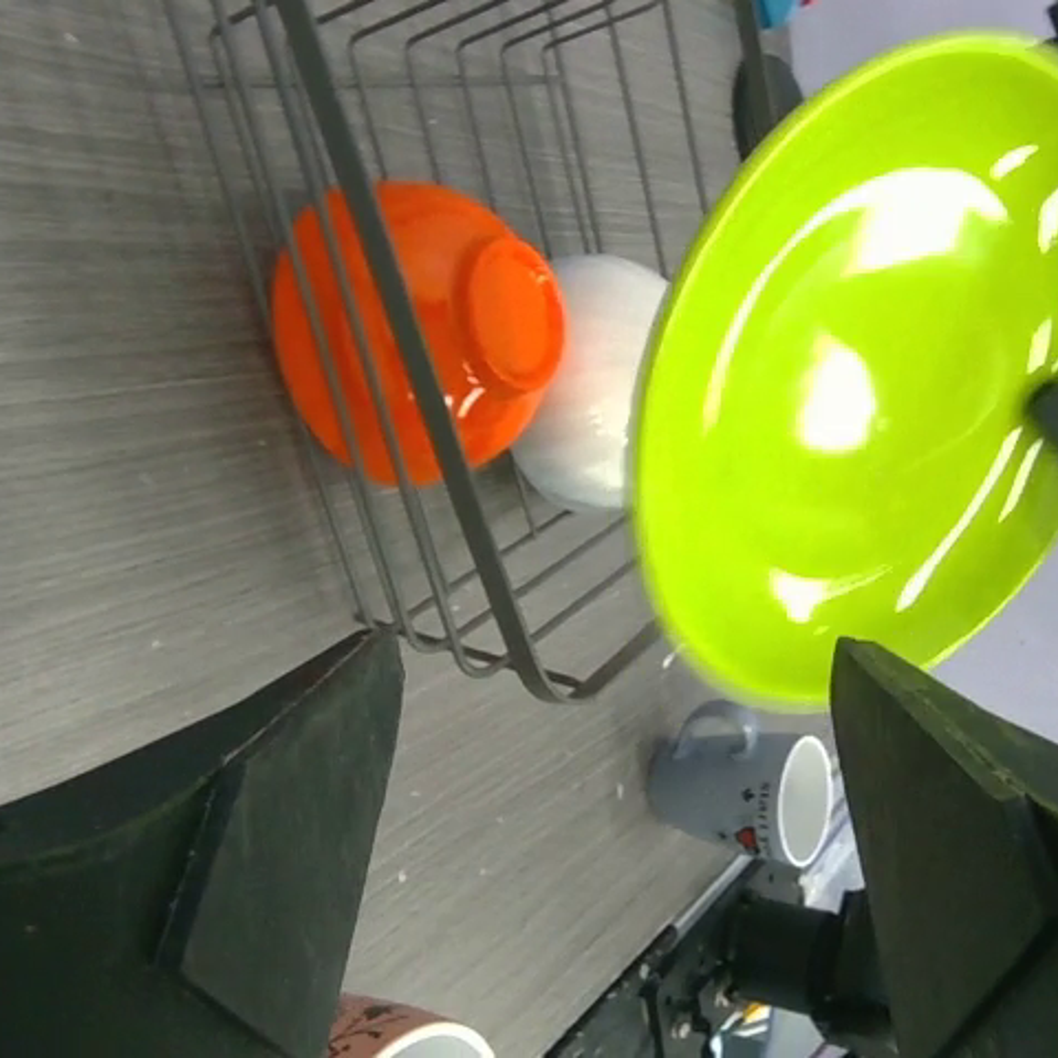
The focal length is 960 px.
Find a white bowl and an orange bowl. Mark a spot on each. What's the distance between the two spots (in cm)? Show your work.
White bowl: at (571, 446), depth ≈ 39.9 cm
Orange bowl: at (474, 274), depth ≈ 30.8 cm
Difference across the image ≈ 5.4 cm
Depth difference = 39.9 − 30.8 = 9.1 cm
Distance = √(difference across the image² + depth difference²) = √(5.4² + 9.1²) = 10.6 cm
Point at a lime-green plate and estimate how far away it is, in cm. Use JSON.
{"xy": [911, 281], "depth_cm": 21.7}
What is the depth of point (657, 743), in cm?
55.1
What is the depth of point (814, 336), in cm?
21.0
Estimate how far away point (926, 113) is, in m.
0.187
